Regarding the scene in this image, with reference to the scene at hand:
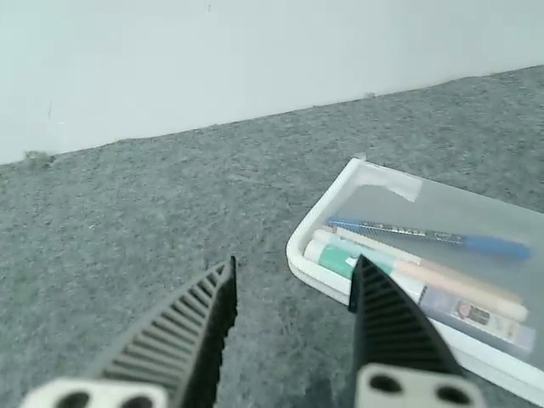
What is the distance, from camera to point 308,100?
0.476 m

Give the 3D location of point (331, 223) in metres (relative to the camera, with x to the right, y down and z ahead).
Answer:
(0.050, 0.014, 0.315)

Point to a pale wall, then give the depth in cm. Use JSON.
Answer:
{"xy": [255, 51], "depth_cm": 42.5}

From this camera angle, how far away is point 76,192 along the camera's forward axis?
384 mm

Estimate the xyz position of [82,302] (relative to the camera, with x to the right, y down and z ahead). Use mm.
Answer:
(-141, 71, 287)

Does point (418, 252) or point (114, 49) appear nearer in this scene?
point (418, 252)

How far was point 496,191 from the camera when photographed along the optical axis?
1.064 ft

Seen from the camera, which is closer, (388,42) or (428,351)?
(428,351)

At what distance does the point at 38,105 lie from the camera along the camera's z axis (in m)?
0.420

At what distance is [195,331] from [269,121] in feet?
1.208

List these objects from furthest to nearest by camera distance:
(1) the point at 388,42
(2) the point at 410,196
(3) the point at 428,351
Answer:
(1) the point at 388,42 > (2) the point at 410,196 > (3) the point at 428,351

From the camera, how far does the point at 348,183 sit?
0.341m

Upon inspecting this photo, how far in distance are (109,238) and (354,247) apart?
0.684 ft

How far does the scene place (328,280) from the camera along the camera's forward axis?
0.854 ft

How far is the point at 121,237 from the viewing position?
33.2 cm

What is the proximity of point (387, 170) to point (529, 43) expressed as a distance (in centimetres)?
30.9

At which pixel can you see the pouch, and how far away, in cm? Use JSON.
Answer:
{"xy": [442, 247], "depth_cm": 28.5}

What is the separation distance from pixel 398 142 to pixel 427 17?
16.6 centimetres

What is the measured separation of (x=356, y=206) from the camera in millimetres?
330
